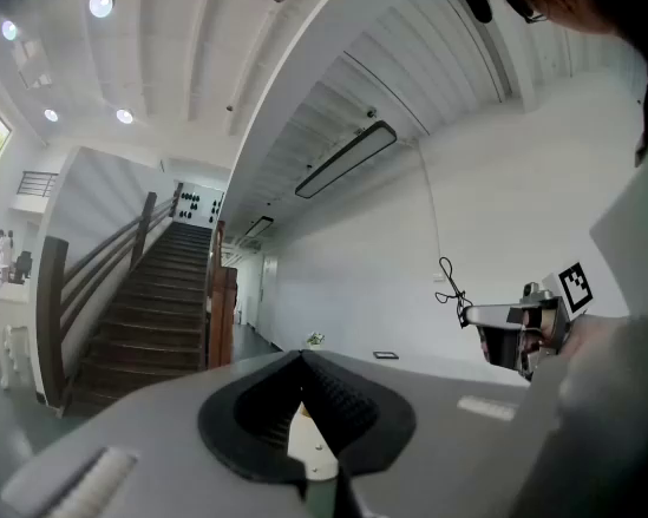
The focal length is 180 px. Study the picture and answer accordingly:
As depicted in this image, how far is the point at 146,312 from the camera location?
4.622ft

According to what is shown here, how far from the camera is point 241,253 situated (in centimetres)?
489.5

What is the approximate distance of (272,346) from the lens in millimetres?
3257

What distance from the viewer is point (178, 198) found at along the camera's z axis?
4480mm

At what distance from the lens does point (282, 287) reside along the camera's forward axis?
3306 millimetres

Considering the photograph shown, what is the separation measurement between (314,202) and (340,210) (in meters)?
0.689

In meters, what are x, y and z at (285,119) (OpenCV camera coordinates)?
(-0.262, -1.047, 1.117)

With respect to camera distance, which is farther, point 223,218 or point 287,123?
point 223,218

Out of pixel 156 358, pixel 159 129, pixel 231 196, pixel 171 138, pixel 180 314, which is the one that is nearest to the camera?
pixel 156 358

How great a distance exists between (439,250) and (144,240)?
4.039 m

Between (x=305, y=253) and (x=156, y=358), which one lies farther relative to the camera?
(x=305, y=253)

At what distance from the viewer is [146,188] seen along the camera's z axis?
2.064 m

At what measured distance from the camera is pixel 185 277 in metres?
2.353

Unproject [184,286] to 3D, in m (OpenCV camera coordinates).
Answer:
(-2.110, 0.409, 2.210)

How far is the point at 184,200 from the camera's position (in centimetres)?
520.9

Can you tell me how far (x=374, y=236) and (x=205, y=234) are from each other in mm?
4362

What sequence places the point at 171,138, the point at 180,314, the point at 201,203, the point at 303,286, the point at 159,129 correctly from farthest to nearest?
1. the point at 201,203
2. the point at 171,138
3. the point at 159,129
4. the point at 303,286
5. the point at 180,314

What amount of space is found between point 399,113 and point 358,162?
58.9cm

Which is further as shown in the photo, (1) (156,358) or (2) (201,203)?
(2) (201,203)

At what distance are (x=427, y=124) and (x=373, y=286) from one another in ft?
5.283

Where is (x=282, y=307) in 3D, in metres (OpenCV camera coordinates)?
(-0.762, 0.908, 3.180)

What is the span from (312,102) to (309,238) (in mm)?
1913

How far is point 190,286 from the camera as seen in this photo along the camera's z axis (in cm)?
228.3
